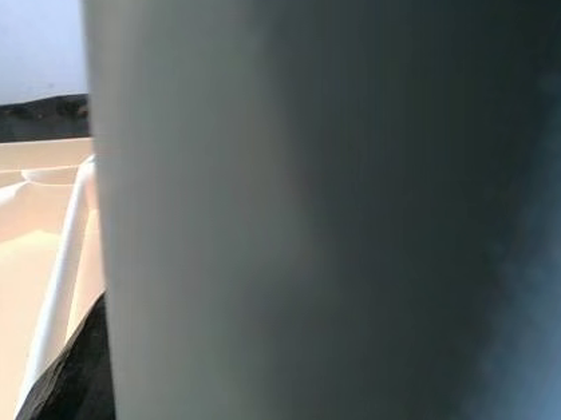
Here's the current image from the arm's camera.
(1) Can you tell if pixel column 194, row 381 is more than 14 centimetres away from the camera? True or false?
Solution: false
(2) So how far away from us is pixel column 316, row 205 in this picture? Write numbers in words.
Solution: five centimetres
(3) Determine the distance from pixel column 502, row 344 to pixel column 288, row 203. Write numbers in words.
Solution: three centimetres
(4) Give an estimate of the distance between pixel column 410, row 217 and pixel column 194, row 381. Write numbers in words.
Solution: three centimetres
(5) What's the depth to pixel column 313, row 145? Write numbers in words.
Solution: five centimetres
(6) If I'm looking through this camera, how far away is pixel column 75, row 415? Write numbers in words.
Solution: six centimetres
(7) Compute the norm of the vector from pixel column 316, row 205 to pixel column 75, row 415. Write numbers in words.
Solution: four centimetres
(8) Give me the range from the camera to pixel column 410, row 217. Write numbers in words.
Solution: five centimetres
